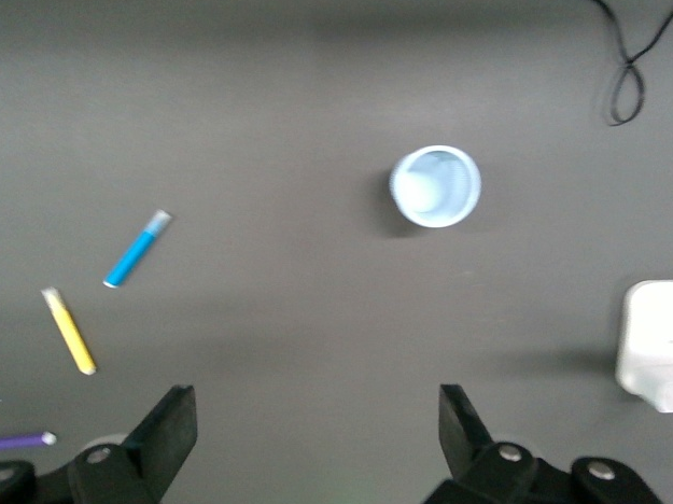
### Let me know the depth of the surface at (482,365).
I'd estimate 61 cm.

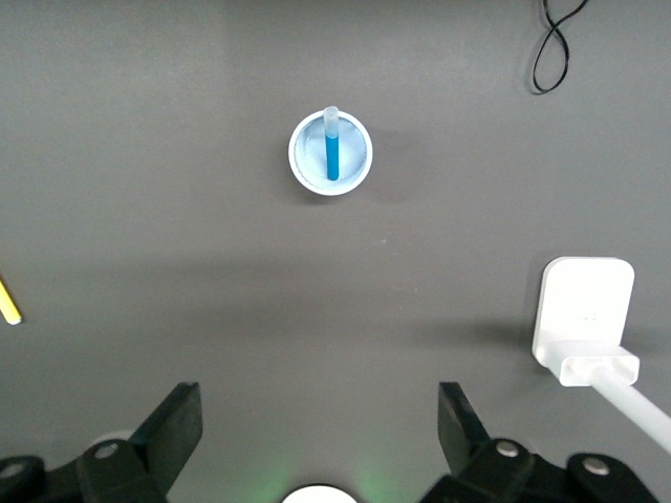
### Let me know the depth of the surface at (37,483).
I'd estimate 10 cm.

